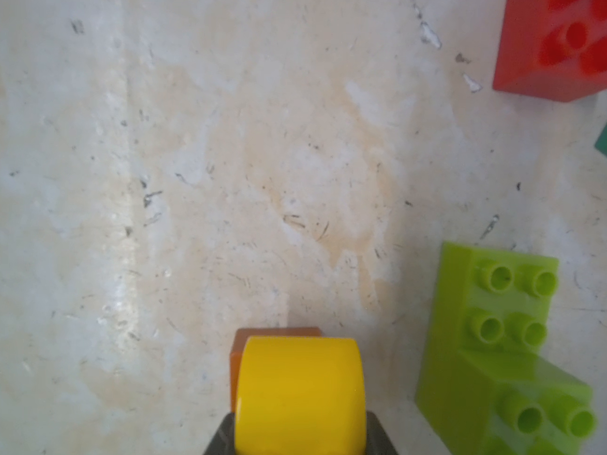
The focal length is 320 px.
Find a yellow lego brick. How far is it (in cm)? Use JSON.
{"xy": [300, 391], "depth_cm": 7.4}
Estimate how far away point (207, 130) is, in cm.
10.8
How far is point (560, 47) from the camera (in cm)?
9.3
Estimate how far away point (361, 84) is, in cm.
11.1
